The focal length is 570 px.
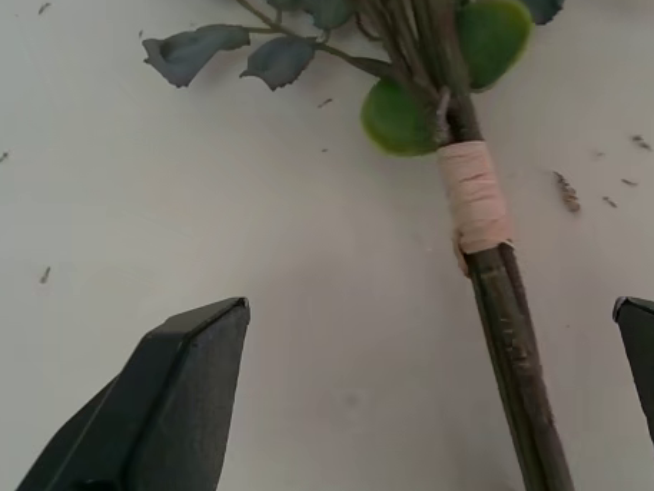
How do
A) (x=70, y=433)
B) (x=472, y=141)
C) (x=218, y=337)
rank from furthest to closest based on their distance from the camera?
(x=472, y=141) > (x=218, y=337) > (x=70, y=433)

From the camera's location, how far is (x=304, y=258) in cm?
14.9

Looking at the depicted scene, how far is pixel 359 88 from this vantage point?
16.6 cm

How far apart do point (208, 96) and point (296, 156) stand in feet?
0.107

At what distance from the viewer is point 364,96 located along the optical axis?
0.540 feet

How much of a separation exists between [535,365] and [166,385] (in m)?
0.076

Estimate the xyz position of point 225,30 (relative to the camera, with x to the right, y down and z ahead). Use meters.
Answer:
(-0.029, -0.062, 0.169)

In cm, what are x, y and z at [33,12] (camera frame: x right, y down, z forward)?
(-8.9, -7.1, 18.3)

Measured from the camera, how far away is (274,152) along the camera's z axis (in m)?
0.162

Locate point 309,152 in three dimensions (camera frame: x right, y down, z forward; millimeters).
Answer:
(-5, -26, 161)

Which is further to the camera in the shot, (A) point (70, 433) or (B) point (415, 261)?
(B) point (415, 261)

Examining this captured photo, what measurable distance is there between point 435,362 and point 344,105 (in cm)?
7.8

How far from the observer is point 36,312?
15.3cm

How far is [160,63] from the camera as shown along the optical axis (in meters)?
0.167

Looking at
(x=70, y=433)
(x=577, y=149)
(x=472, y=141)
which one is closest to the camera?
(x=70, y=433)

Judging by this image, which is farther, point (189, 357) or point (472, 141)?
point (472, 141)

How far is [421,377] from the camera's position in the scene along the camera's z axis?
136 mm

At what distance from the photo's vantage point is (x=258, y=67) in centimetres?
16.5

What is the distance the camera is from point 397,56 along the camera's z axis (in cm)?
14.2

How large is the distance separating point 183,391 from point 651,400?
7.4cm

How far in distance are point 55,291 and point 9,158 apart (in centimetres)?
4.4

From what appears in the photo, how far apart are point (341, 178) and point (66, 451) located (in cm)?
10.8

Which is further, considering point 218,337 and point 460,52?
point 460,52
